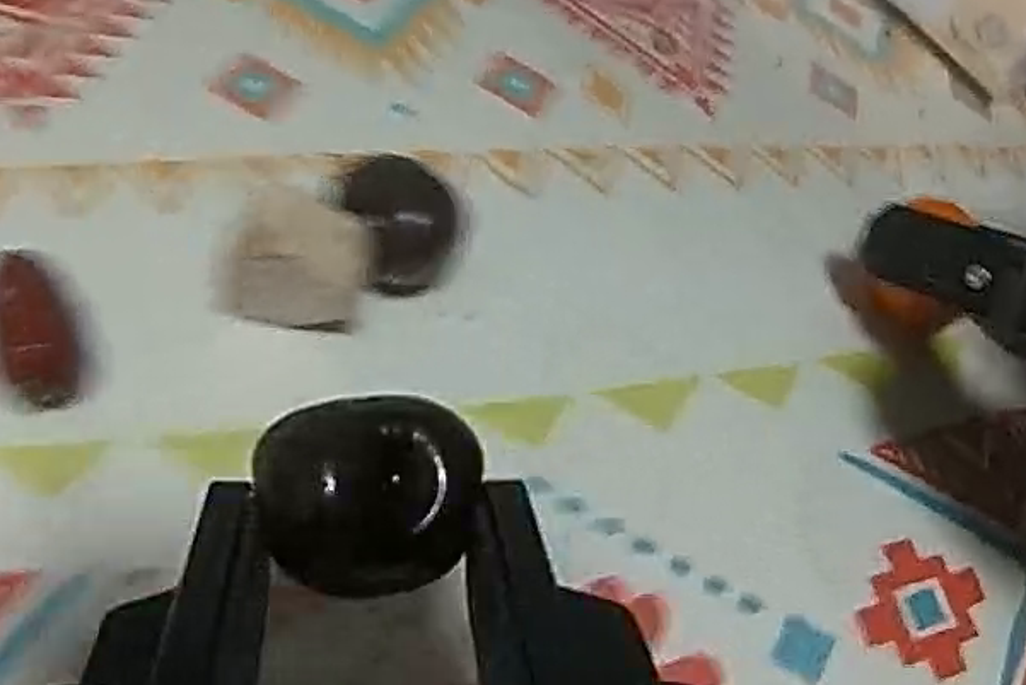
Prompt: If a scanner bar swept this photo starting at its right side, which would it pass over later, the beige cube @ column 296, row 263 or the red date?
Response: The red date

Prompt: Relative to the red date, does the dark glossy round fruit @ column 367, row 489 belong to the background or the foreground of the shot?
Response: The foreground

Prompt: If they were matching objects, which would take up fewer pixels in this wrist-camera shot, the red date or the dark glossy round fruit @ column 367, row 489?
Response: The red date

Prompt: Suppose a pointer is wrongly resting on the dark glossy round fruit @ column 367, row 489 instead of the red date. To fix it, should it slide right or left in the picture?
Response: Left

